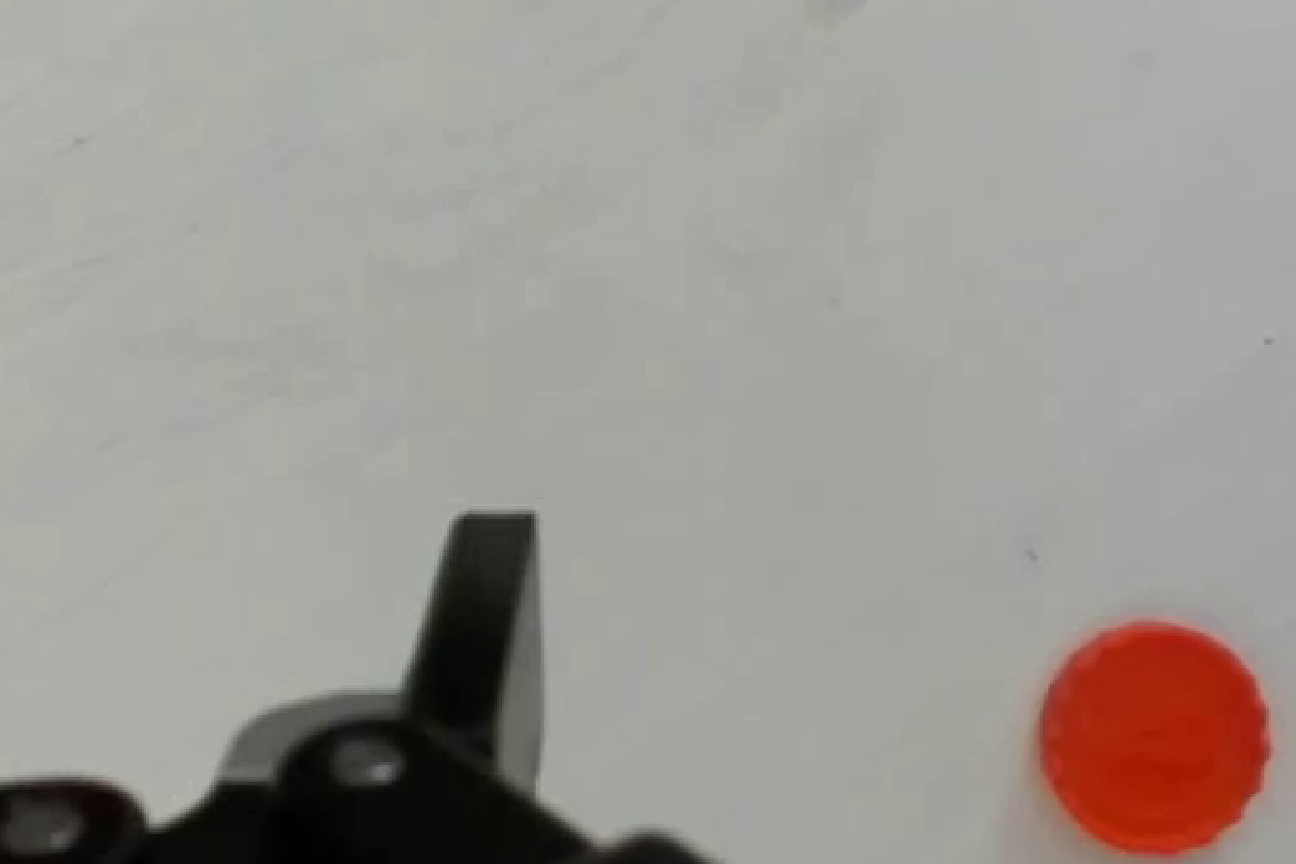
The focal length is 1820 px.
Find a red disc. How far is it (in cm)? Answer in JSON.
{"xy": [1155, 738], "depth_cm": 25.4}
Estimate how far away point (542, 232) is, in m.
0.24
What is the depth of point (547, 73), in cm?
24.3
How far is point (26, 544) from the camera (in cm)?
23.7
